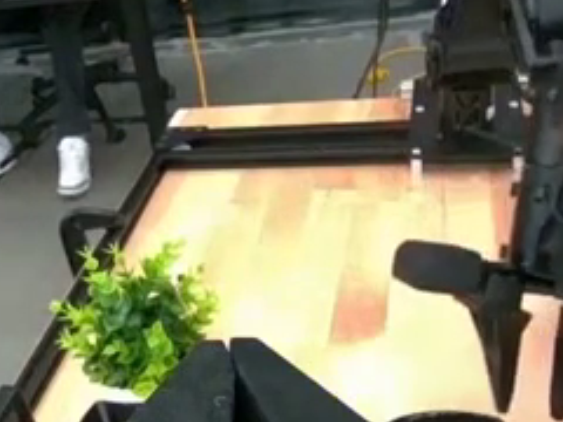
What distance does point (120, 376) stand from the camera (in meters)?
0.529

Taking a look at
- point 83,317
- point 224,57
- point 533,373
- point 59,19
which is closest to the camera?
point 83,317

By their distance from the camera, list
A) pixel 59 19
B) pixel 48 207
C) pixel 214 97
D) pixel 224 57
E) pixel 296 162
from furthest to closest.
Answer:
pixel 224 57, pixel 214 97, pixel 48 207, pixel 59 19, pixel 296 162

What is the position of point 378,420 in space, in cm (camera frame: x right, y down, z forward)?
(7.1, 15.9, 58.6)

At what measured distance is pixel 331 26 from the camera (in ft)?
11.444

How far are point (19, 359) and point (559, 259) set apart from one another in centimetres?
156.8

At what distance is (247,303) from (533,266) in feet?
0.999

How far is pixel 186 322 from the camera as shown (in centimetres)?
54.3

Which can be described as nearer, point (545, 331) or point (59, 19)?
point (545, 331)

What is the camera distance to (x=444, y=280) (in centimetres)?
47.7

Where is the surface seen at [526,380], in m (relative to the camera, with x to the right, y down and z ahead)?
(0.184, 0.131, 0.611)

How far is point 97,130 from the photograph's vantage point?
281.5 centimetres

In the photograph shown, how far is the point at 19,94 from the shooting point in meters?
3.113

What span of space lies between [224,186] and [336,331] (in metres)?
0.296

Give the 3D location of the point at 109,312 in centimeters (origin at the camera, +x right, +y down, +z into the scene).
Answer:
(-12.1, 7.1, 51.8)

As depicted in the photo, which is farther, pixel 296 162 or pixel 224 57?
pixel 224 57

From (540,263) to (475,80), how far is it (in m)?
0.417

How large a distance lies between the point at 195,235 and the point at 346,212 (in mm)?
163

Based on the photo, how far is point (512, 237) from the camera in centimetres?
47.6

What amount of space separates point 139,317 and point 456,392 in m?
0.253

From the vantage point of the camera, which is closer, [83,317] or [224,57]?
[83,317]

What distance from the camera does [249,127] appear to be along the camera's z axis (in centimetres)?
102.3

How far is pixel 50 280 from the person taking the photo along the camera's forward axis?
6.729 feet
